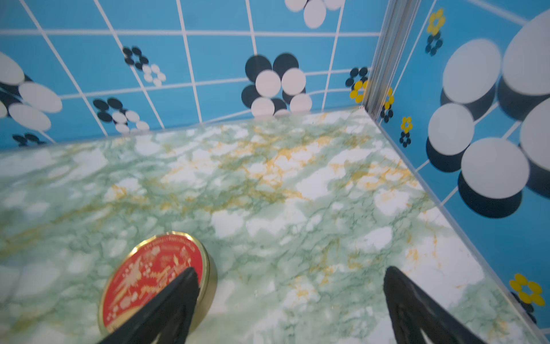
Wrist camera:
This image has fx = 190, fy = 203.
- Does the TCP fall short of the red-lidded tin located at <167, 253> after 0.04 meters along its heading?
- Yes.
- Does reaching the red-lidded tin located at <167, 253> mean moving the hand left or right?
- Left.
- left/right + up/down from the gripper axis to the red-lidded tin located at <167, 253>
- 0.129 meters to the left; 0.084 meters down.
